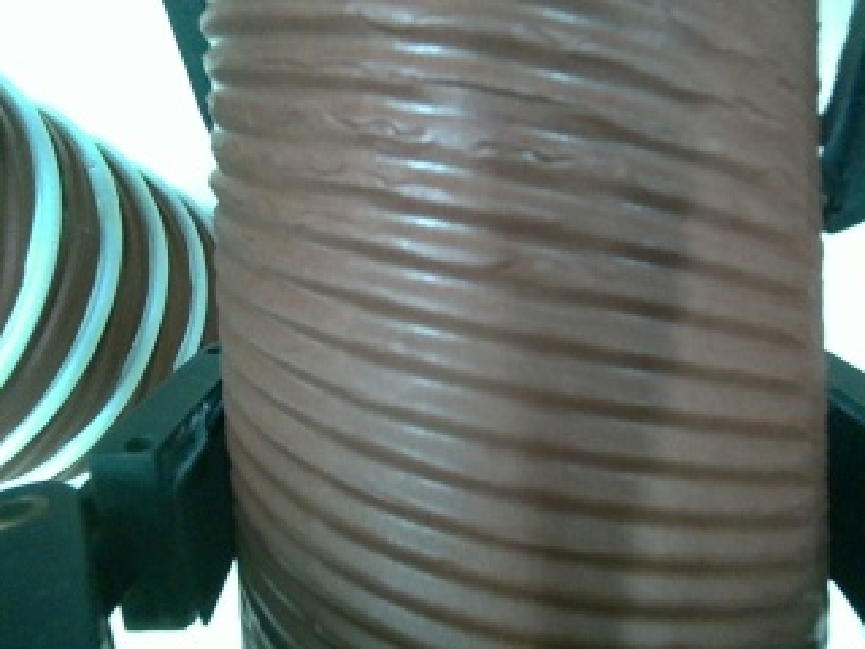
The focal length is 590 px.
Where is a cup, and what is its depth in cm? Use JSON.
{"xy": [523, 336], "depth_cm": 4.7}
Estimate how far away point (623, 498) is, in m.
0.05
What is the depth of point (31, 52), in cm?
21.0
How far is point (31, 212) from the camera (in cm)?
9.9
